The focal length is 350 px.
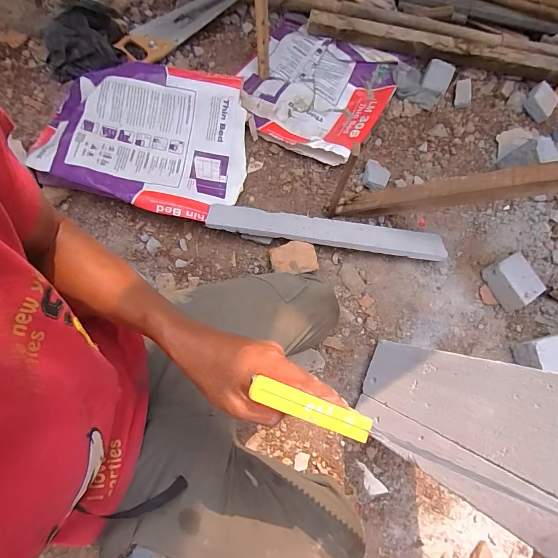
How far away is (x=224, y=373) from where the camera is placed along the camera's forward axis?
1.028ft

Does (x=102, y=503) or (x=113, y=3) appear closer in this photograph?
(x=102, y=503)

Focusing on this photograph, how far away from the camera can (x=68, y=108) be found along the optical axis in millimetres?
935

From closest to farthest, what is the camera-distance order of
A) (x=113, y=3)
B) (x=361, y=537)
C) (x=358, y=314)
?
1. (x=361, y=537)
2. (x=358, y=314)
3. (x=113, y=3)

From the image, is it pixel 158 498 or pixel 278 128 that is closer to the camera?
pixel 158 498

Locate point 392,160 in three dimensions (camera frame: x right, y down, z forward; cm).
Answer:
(31.7, -33.1, 97.6)

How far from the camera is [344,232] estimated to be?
0.857m

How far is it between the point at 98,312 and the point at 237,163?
65.4cm

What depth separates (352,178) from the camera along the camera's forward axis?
94.9 centimetres

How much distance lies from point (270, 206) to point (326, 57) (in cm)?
49.1

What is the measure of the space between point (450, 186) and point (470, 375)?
40.4 cm

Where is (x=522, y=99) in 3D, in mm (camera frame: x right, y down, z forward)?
(703, -518, 1006)

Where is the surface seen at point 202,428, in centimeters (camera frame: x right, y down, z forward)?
(-10.9, 21.5, 50.0)

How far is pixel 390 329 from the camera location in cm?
84.4

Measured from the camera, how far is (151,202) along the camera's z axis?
846 millimetres

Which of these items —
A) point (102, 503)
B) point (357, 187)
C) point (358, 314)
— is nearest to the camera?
point (102, 503)

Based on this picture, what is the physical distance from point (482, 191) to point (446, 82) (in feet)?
1.647

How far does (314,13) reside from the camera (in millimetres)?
991

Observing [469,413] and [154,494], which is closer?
[154,494]

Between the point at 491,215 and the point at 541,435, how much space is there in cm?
68.5

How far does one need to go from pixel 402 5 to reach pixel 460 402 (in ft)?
3.709

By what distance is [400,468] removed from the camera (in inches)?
30.24

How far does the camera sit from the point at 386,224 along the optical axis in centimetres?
91.7
